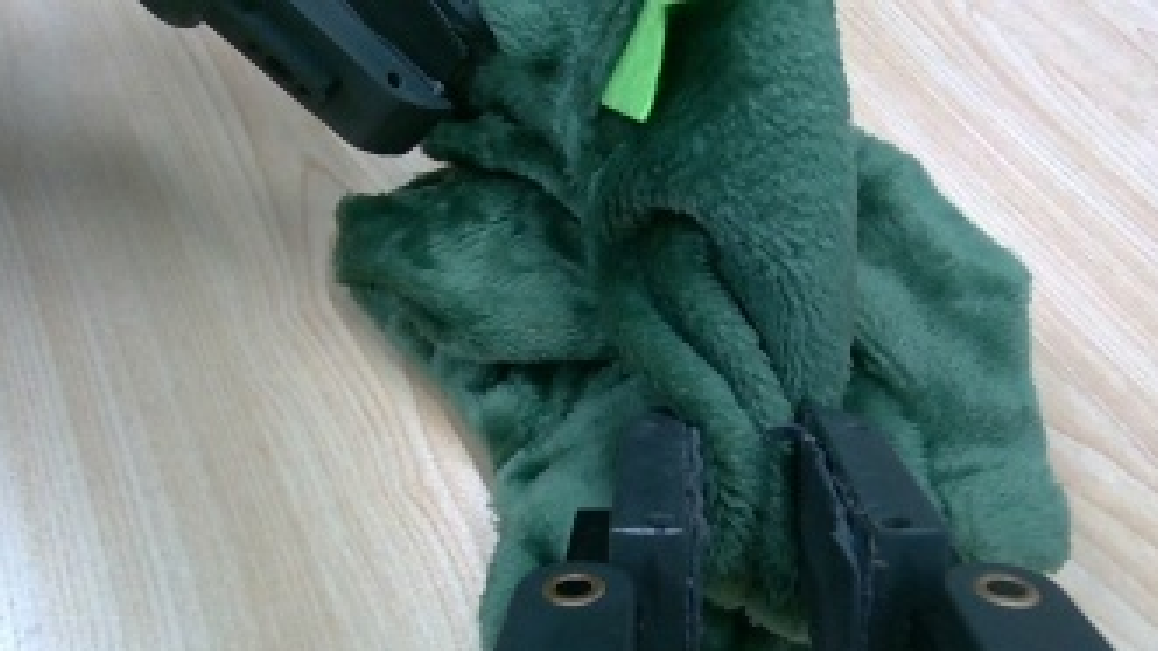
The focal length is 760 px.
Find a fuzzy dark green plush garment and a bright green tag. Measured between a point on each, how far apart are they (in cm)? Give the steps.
Fuzzy dark green plush garment: pixel (708, 260), depth ~ 11.0 cm
Bright green tag: pixel (631, 96), depth ~ 10.8 cm
Difference across the image ~ 2.6 cm
Depth difference = 11.0 - 10.8 = 0.2 cm
Total distance = sqrt(difference across the image**2 + depth difference**2) = sqrt(2.6**2 + 0.2**2) = 2.6 cm
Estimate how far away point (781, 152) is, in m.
0.100
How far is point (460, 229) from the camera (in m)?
0.165
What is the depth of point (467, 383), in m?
0.167
